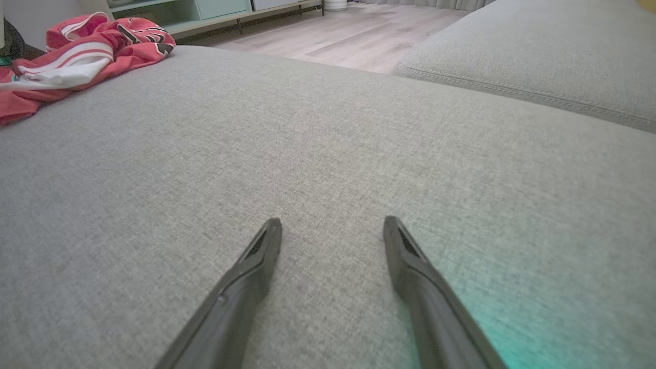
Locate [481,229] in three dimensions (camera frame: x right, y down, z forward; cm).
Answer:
(6.3, 1.0, 10.2)

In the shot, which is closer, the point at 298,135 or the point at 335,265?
the point at 335,265

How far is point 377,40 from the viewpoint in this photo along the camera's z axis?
1.820m

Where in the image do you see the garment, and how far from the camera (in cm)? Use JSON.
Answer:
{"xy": [77, 56], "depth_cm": 25.6}

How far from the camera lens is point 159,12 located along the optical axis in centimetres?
167.4

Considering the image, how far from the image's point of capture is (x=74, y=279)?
9.9 centimetres

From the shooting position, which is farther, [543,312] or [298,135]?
[298,135]

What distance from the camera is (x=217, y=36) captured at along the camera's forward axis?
210.4cm

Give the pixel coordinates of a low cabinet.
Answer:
[205, 11]

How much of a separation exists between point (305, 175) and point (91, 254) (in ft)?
0.333

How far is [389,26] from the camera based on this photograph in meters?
2.118

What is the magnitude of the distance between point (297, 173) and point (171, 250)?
6.7 cm

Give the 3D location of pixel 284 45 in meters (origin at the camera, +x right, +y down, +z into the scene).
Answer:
(-0.322, -1.161, 1.817)

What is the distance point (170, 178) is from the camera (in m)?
0.137

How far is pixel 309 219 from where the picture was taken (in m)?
0.110

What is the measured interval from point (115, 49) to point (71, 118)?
15.0 cm

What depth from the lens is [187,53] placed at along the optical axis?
0.361 m

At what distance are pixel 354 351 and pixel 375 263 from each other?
1.21 inches

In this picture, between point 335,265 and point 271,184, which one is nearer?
point 335,265
